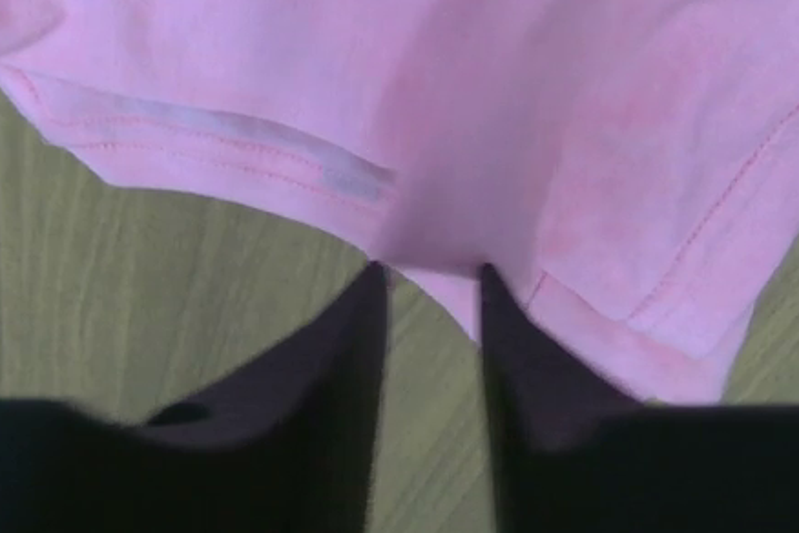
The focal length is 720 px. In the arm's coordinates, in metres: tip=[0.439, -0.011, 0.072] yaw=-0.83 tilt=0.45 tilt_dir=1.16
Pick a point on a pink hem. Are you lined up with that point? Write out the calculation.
Pink hem: pixel (280, 163)
Going straight down, the gripper lands at: (472, 166)
Offset right in the image ≈ -0.054 m
Offset up in the image ≈ -0.001 m
Image right, in the arm's axes = (cos(yaw), sin(yaw)) = (cos(-0.83), sin(-0.83)) = (0.675, -0.738)
Image up, in the arm's axes = (-sin(yaw), cos(yaw)) = (0.738, 0.675)
Move = offset right × image right + offset up × image up = -0.054 × (0.675, -0.738) + (-0.001) × (0.738, 0.675) = (-0.037, 0.039) m
Goal = tip + move = (0.439, -0.011) + (-0.037, 0.039) = (0.402, 0.028) m
Length of the move = √((-0.037)² + 0.039²) = 0.054 m
Lined up (within 0.02 m)? 0.054 ≥ 0.02, so no
